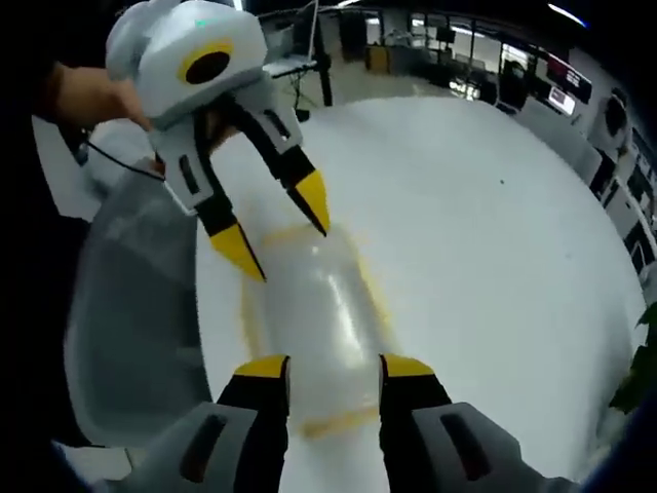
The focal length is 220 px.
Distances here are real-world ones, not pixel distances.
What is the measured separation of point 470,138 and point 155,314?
0.760m

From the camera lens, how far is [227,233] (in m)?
0.135

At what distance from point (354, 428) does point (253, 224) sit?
12.12 inches

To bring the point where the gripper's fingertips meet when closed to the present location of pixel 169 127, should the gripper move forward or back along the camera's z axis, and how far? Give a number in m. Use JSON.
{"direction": "back", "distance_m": 0.033}

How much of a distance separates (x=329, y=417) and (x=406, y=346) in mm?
111

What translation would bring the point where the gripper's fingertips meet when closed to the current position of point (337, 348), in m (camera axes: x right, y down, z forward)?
(-0.006, 0.045, 0.088)

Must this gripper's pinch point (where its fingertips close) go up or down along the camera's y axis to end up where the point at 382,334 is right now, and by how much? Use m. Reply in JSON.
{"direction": "down", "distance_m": 0.031}

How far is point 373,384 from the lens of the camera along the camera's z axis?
0.191m

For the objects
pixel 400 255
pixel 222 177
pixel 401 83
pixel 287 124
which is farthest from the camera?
pixel 401 83

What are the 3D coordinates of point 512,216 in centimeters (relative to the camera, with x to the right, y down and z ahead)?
(32.6, -6.8, 28.9)

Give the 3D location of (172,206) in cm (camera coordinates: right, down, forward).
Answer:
(-30.4, -9.0, 32.8)

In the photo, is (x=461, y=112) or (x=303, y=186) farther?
(x=461, y=112)

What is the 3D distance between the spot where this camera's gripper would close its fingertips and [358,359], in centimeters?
9.8

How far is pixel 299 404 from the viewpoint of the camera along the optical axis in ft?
0.608

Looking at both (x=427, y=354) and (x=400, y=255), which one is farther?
(x=400, y=255)

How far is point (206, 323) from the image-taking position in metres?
0.241

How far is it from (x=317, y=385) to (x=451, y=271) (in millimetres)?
209

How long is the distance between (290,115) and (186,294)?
0.294 m

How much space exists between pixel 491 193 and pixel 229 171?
0.543 m

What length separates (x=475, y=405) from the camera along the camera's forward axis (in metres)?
0.158

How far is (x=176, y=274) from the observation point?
280mm

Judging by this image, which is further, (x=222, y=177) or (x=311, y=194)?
(x=222, y=177)

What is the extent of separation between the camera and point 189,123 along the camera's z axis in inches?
3.96

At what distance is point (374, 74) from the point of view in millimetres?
3505

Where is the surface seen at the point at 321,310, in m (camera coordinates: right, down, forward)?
(-0.012, 0.064, 0.241)

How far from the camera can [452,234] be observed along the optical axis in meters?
0.279

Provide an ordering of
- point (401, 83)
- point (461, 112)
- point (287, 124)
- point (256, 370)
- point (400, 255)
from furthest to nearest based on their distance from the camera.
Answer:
point (401, 83)
point (461, 112)
point (400, 255)
point (287, 124)
point (256, 370)
